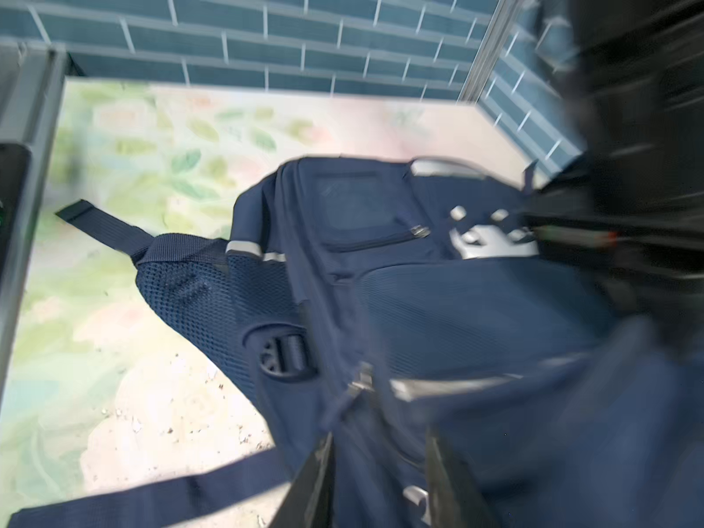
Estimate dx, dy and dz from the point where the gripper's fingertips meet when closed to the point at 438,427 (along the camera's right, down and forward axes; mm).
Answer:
(39, 26, 58)

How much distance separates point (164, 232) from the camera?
313mm

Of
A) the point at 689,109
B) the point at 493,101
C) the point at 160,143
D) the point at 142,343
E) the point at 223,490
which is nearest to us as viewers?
the point at 689,109

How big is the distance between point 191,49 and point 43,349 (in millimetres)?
452

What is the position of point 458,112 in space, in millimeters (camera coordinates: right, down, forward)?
(229, -300, 627)

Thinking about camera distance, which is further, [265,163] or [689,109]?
[265,163]

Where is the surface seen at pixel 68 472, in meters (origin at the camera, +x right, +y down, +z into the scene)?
(-0.176, 0.122, 0.196)

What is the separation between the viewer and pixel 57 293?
0.26 m

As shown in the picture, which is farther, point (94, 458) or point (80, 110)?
point (80, 110)

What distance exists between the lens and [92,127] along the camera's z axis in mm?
381

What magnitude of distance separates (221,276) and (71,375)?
11.7 cm

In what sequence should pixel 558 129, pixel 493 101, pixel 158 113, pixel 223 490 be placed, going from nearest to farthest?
pixel 223 490, pixel 158 113, pixel 558 129, pixel 493 101

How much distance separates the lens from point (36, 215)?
0.984 feet

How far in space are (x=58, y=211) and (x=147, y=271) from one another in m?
0.12

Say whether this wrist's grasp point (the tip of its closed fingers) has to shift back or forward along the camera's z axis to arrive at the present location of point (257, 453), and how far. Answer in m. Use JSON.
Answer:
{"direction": "forward", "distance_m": 0.122}

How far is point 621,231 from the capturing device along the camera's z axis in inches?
4.36

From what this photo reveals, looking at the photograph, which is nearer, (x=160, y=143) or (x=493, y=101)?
(x=160, y=143)

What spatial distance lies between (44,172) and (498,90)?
76.5cm

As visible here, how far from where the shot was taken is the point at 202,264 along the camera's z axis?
275 mm

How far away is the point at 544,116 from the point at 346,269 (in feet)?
1.88

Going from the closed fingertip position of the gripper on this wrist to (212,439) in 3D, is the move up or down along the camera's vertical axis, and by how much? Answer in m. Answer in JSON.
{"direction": "down", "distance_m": 0.064}

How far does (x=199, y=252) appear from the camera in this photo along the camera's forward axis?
28.0 centimetres

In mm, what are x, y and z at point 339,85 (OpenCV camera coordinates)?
(-22, -330, 607)

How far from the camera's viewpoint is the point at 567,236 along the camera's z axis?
0.423 ft

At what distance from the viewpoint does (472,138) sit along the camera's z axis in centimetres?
57.3

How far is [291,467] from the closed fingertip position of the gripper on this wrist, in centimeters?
14.4

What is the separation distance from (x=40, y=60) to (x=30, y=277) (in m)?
0.34
